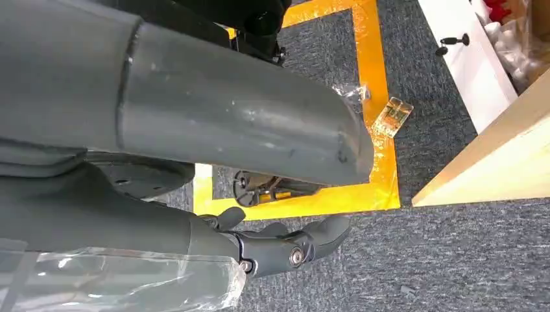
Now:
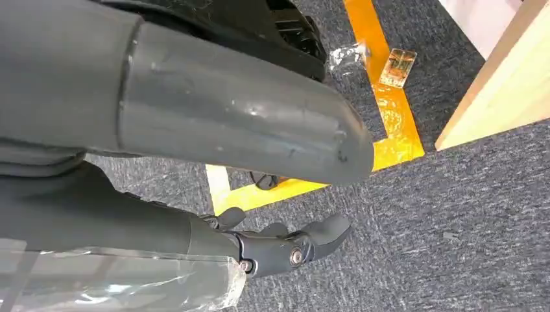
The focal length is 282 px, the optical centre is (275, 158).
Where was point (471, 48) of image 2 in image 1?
[465, 114]
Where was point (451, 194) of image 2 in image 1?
[416, 251]
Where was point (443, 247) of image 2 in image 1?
[398, 300]
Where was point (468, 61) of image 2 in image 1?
[460, 126]
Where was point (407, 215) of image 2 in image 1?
[372, 261]
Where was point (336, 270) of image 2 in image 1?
[295, 298]
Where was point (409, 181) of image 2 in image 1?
[380, 230]
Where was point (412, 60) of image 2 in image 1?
[408, 112]
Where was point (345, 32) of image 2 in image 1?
[350, 70]
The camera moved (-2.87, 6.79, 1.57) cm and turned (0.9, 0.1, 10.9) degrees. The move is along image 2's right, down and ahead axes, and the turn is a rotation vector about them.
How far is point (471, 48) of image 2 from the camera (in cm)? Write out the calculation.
In image 1: (465, 114)
Lens distortion: small
Without the rotation = (465, 114) rotated by (-0.9, -0.1, -10.9) degrees = (452, 84)
Shift in y = 84 − 48 = 36 px
Pixels from centre = 84 − 158 = -74 px
Depth = (focal length × move down − pixels from centre × move ahead) ÷ shift = (282 × 6.79 − (-74) × 1.57) ÷ 36 = (1914.78 − (-116.18)) ÷ 36 = 2030.96 ÷ 36 = 56.4 cm
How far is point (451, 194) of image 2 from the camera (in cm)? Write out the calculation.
In image 1: (416, 251)
Lens distortion: small
Without the rotation = (416, 251) rotated by (-0.9, -0.1, -10.9) degrees = (432, 227)
Shift in y = 227 − 194 = 33 px
Pixels from centre = 227 − 158 = 69 px
Depth = (focal length × move down − pixels from centre × move ahead) ÷ shift = (282 × 6.79 − 69 × 1.57) ÷ 33 = (1914.78 − 108.33) ÷ 33 = 1806.45 ÷ 33 = 54.7 cm
